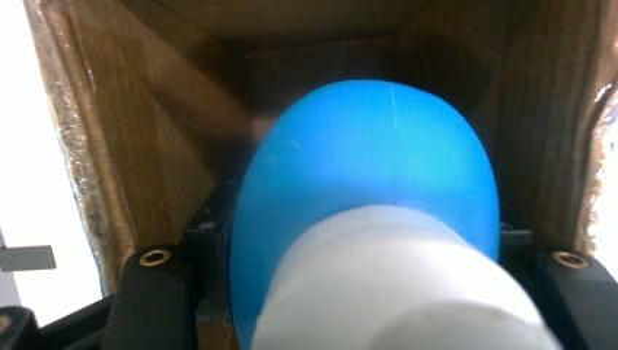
Give the 3D distance separating the point at (378, 115) and the point at (279, 197). Measure in centimeters. Return JSON.
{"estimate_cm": 2.6}
How much distance separates the camera from the point at (378, 115), in centimeters? Return JSON.
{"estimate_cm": 6.2}
Can you measure the point at (6, 232) to the point at (599, 134), in centimeters? Return JSON.
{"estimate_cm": 37.0}
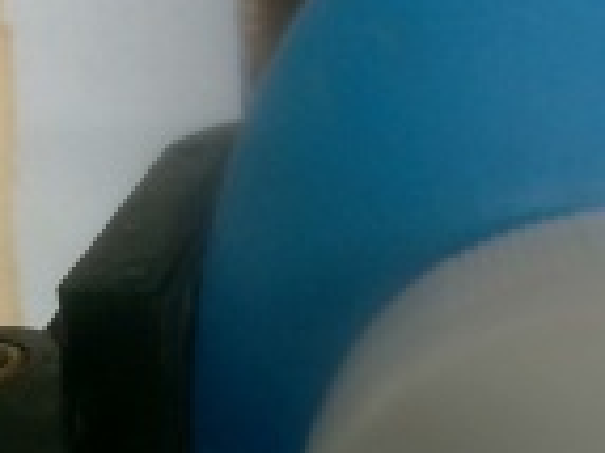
Give the 3D distance separating the point at (35, 281) and the point at (6, 311). Measure in centimeters. Return JSON.
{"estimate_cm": 3.2}
How much distance separates the camera from the point at (6, 311), in centimeters? Return JSON.
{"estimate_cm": 44.4}
Can you measure the point at (19, 103) to the point at (145, 446), in centimeters? Return JSON.
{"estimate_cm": 33.5}
